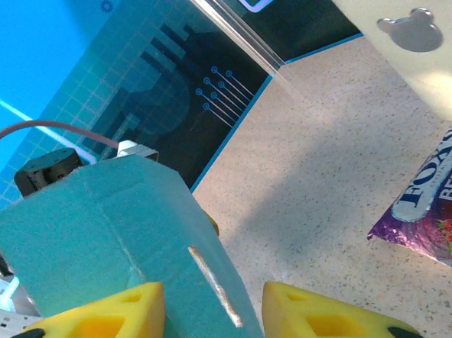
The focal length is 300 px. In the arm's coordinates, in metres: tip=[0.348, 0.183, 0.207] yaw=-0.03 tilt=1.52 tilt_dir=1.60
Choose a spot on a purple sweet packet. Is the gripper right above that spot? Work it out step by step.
Purple sweet packet: at (417, 221)
Where the gripper would land: below the image
Gap right in the image ≈ 0.056 m
Gap up in the image ≈ 0.118 m
Image right, in the arm's axes = (cos(yaw), sin(yaw)) = (cos(-0.03), sin(-0.03)) = (1.000, -0.030)
Image up, in the arm's axes = (-sin(yaw), cos(yaw)) = (0.030, 1.000)
Move = gap right · image right + gap up · image up = 0.056 · (1.000, -0.030) + 0.118 · (0.030, 1.000) = (0.060, 0.116) m
Target = tip + move = (0.348, 0.183) + (0.060, 0.116) = (0.408, 0.299) m
Distance to move = √(0.060² + 0.116²) = 0.131 m
Lined up (within 0.02 m)? 0.131 ≥ 0.02, so no
